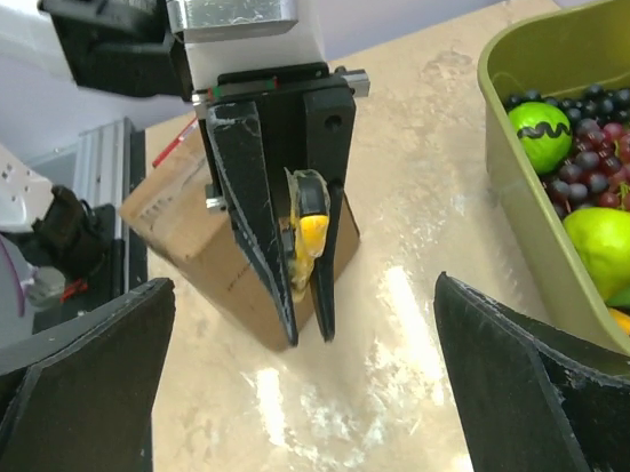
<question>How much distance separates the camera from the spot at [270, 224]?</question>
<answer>21.1 centimeters.</answer>
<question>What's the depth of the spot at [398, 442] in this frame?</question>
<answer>43.6 centimeters.</answer>
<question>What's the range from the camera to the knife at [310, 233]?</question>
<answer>15.0 centimeters.</answer>
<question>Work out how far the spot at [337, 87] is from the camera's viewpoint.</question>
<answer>19.4 centimeters.</answer>
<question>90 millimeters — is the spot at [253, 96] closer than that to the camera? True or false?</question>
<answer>False.</answer>
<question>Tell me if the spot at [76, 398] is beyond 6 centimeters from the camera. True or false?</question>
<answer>True.</answer>
